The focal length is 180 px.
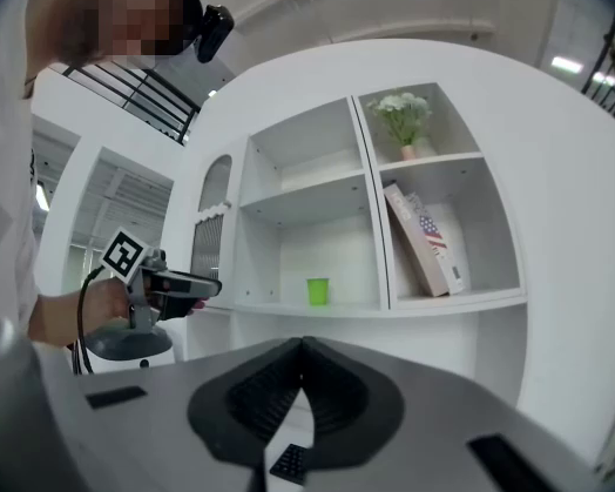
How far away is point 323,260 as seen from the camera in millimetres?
649

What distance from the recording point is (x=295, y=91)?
0.932 m

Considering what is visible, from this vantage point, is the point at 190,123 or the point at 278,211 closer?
the point at 278,211

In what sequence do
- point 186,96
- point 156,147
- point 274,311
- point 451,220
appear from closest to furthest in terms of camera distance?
point 274,311 → point 451,220 → point 156,147 → point 186,96

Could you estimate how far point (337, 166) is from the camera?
710mm

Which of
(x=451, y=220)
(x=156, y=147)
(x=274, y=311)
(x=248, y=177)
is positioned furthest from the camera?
(x=156, y=147)

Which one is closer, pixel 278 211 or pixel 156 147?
pixel 278 211

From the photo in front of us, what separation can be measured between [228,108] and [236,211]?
1.516 meters

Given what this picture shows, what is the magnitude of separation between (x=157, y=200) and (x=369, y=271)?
2.811 metres

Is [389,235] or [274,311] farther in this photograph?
[274,311]

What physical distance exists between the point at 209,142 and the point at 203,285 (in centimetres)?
158.6

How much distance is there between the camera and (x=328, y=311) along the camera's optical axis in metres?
0.373

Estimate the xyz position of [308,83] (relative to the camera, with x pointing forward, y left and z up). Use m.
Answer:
(0.902, -0.009, 1.039)

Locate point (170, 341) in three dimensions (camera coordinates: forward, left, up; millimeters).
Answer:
(813, 804, -564)

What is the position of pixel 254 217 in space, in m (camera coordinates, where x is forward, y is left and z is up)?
(0.609, 0.190, 0.100)

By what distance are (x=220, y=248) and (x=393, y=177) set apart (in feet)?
1.764

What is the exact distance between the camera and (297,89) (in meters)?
0.925

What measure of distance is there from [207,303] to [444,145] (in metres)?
0.929

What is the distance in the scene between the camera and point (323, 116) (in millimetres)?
555

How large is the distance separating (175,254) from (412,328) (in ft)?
4.791

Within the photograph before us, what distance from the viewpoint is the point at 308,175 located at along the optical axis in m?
0.762

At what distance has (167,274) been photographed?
222 millimetres

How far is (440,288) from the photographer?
0.310 metres
